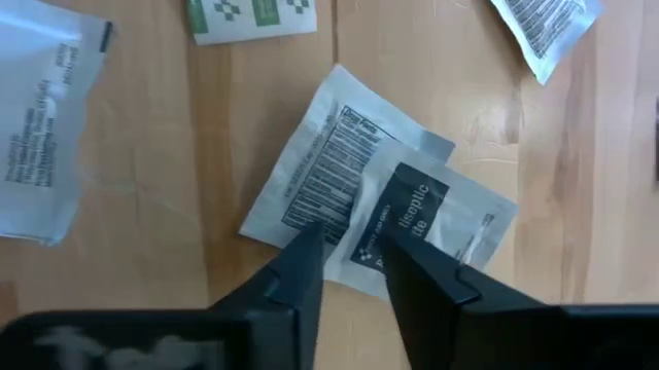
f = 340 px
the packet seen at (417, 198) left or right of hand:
right
